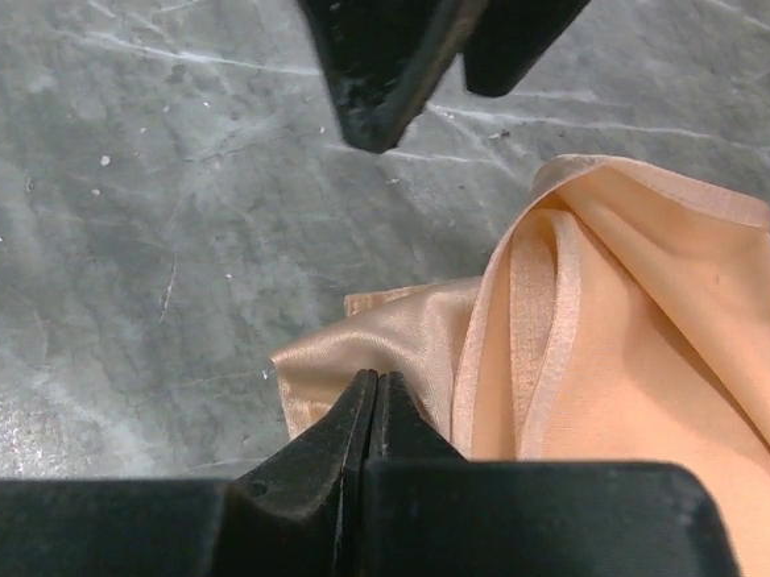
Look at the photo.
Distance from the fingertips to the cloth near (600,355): 2.5 inches.
